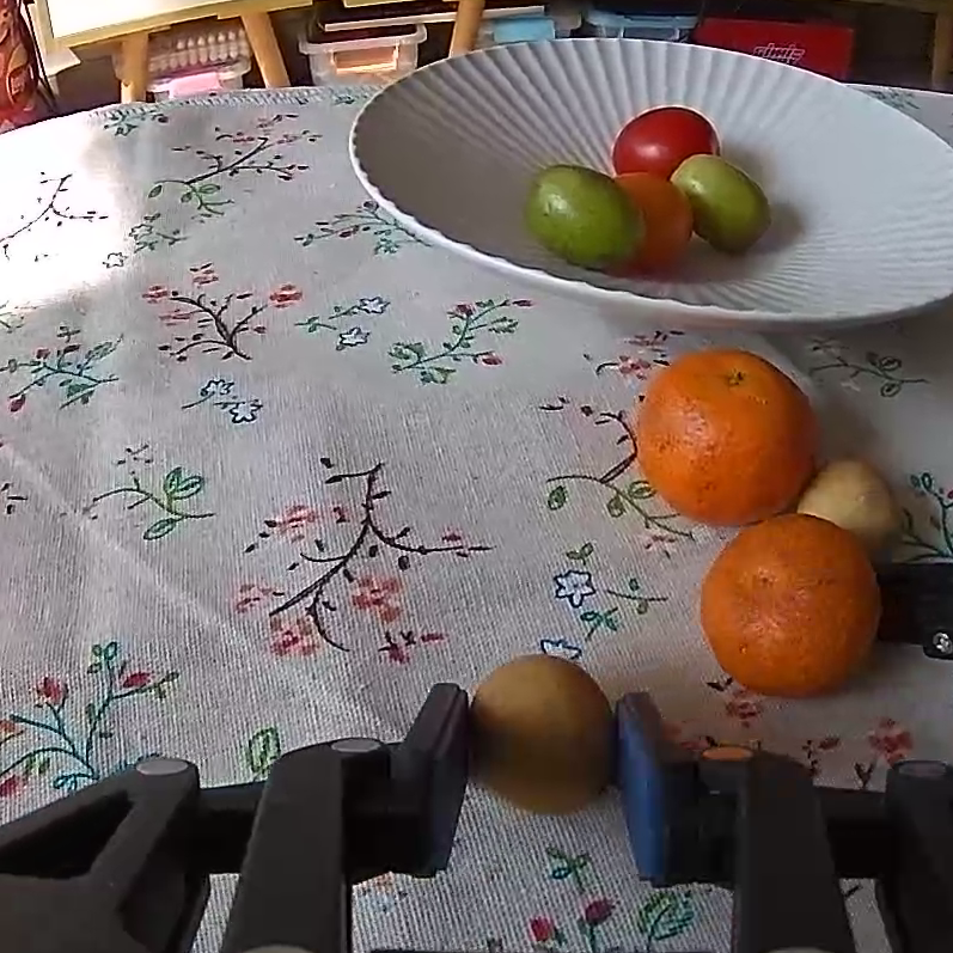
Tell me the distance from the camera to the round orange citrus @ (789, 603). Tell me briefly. Roughly 16.6 cm.
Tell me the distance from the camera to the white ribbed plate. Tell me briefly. Roughly 27.5 cm.
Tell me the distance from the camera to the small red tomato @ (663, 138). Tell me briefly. Roughly 28.9 cm.
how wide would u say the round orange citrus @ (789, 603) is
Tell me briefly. 3.6 cm, roughly.
